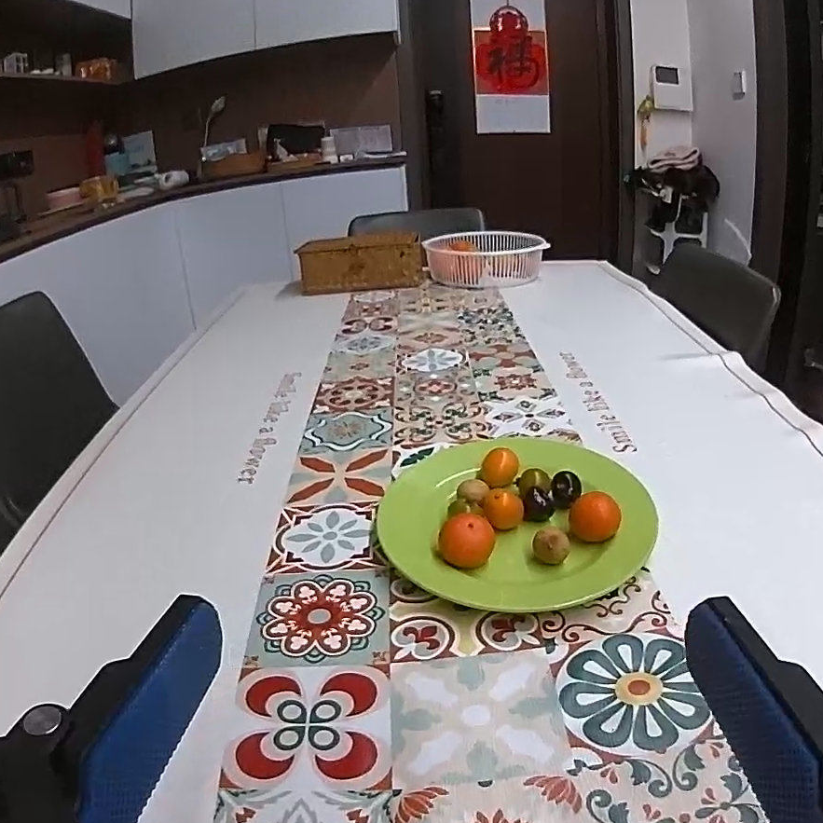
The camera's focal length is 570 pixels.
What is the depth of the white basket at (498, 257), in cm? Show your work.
True span ≈ 23.5 cm
Edges: (427, 262), (541, 256)
Span in pixels = √((541 - 427)² + (262 - 256)²) = 114 px
Depth = focal length · true span / span in pixels = 570 · 23.5 / 114 = 117.5 cm
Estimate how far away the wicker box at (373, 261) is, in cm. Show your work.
True span ≈ 25.3 cm
Edges: (300, 267), (421, 258)
Span in pixels = √((421 - 300)² + (267 - 258)²) = 121 px
Depth = focal length · true span / span in pixels = 570 · 25.3 / 121 = 119.2 cm
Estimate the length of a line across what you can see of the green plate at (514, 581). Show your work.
True span ≈ 21.7 cm
Edges: (376, 525), (657, 525)
Span in pixels = 657 - 376 = 281 px
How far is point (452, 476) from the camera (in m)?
0.506
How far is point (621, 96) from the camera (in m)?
2.071
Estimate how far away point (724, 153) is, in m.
1.885
